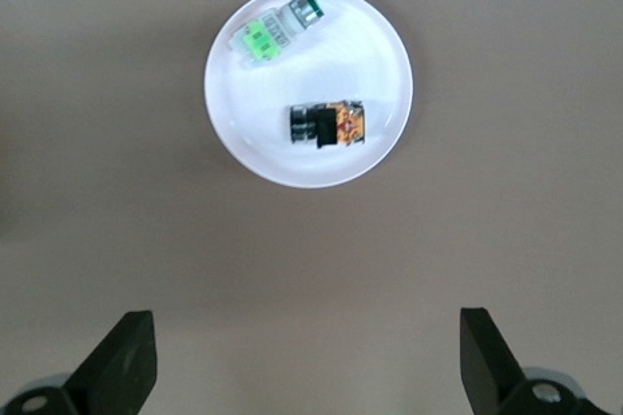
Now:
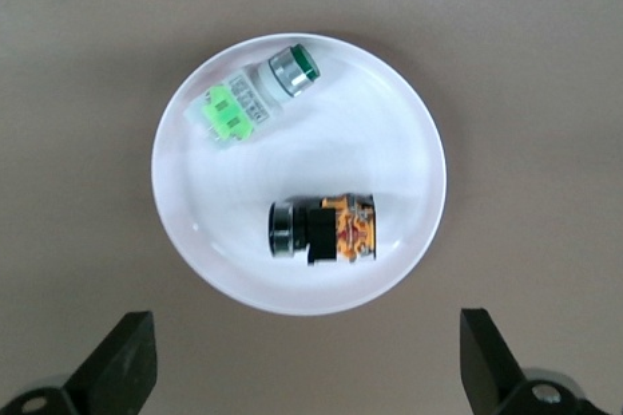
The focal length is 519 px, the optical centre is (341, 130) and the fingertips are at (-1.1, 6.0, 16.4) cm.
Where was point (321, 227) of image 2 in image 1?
[326, 121]
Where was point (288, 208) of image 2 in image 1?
[302, 109]
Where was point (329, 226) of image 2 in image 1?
[332, 120]
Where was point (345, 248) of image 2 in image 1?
[343, 136]
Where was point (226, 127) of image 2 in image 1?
[260, 51]
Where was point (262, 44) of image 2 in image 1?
out of view
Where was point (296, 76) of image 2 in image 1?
[309, 14]
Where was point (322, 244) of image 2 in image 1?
[327, 133]
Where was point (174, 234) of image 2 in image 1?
[220, 131]
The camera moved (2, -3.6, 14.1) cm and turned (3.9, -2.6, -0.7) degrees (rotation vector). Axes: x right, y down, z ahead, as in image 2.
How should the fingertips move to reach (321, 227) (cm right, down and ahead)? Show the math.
Match in image 1: (326, 121)
Lens distortion: small
Without the rotation = (326, 121) rotated by (-3.9, 2.6, 0.7) degrees = (349, 156)
Shift in y = 156 - 227 = -71 px
Pixels from centre = 156 - 130 = 26 px
Depth = (focal length * move down - pixels from centre * move ahead) / shift = (519 * (-3.6) - 26 * 14.1) / (-71) = (-1868.4 - 366.6) / (-71) = -2235 / (-71) = 31.5 cm
Right of the camera = (x - centre x) * depth / focal length = (321 - 341) * 31.5 / 519 = -1.2 cm
Down from the camera = (y - centre y) * depth / focal length = (227 - 130) * 31.5 / 519 = 5.9 cm
Offset = (right, down, depth) - fingertips = (-1.2, 5.9, 31.5) - (-1.1, 6.0, 16.4) = (-0.1, -0.1, 15.1) cm
Between the fingers? no
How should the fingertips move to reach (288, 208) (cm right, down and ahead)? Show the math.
Match in image 1: (302, 109)
Lens distortion: small
Without the rotation = (302, 109) rotated by (-3.9, 2.6, 0.7) degrees = (326, 144)
Shift in y = 144 - 208 = -64 px
Pixels from centre = 144 - 130 = 14 px
Depth = (focal length * move down - pixels from centre * move ahead) / shift = (519 * (-3.6) - 14 * 14.1) / (-64) = (-1868.4 - 197.4) / (-64) = -2065.8 / (-64) = 32.3 cm
Right of the camera = (x - centre x) * depth / focal length = (288 - 341) * 32.3 / 519 = -3.3 cm
Down from the camera = (y - centre y) * depth / focal length = (208 - 130) * 32.3 / 519 = 4.9 cm
Offset = (right, down, depth) - fingertips = (-3.3, 4.9, 32.3) - (-1.1, 6.0, 16.4) = (-2.2, -1.1, 15.9) cm
Between the fingers? no
